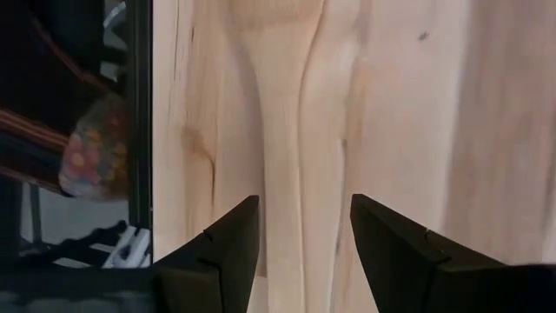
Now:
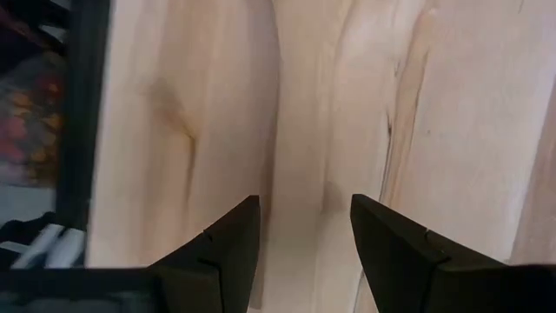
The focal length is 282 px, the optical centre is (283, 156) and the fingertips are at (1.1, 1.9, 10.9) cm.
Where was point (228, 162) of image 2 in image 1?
[237, 175]
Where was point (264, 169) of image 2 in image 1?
[260, 177]
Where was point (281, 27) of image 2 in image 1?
[261, 84]
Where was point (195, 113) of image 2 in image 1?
[212, 143]
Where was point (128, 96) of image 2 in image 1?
[168, 134]
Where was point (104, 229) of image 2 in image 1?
[162, 229]
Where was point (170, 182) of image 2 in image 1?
[201, 192]
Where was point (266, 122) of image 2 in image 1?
[258, 146]
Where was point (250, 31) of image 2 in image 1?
[242, 89]
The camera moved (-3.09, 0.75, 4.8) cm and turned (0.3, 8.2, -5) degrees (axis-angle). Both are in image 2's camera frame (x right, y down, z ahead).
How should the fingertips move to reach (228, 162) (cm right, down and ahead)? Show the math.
In image 1: (237, 175)
Lens distortion: small
Without the rotation = (237, 175) rotated by (-0.3, -8.2, 5) degrees = (193, 171)
Shift in x = 193 - 228 = -35 px
Pixels from centre = 193 - 283 = -90 px
Depth = (focal length · move right - pixels from centre · move ahead) / shift = (282 · (-3.09) - (-90) · 4.8) / (-35) = (-871.38 - (-432)) / (-35) = -439.38 / (-35) = 12.6 cm
Right of the camera = (x - centre x) · depth / focal length = (228 - 283) · 12.6 / 282 = -2.5 cm
Down from the camera = (y - centre y) · depth / focal length = (162 - 156) · 12.6 / 282 = 0.3 cm
From the fingertips = (right, down, depth) - fingertips = (-2.5, 0.3, 12.6) - (1.1, 1.9, 10.9) = (-3.6, -1.6, 1.7) cm
Would the fingertips close on that exact spot? no
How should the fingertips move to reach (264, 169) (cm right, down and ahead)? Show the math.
In image 1: (260, 177)
Lens distortion: small
Without the rotation = (260, 177) rotated by (-0.3, -8.2, 5) degrees = (217, 175)
Shift in x = 217 - 264 = -47 px
Pixels from centre = 217 - 283 = -66 px
Depth = (focal length · move right - pixels from centre · move ahead) / shift = (282 · (-3.09) - (-66) · 4.8) / (-47) = (-871.38 - (-316.8)) / (-47) = -554.58 / (-47) = 11.8 cm
Right of the camera = (x - centre x) · depth / focal length = (264 - 283) · 11.8 / 282 = -0.8 cm
Down from the camera = (y - centre y) · depth / focal length = (169 - 156) · 11.8 / 282 = 0.5 cm
From the fingertips = (right, down, depth) - fingertips = (-0.8, 0.5, 11.8) - (1.1, 1.9, 10.9) = (-1.9, -1.4, 0.9) cm
Would the fingertips close on that exact spot? maybe
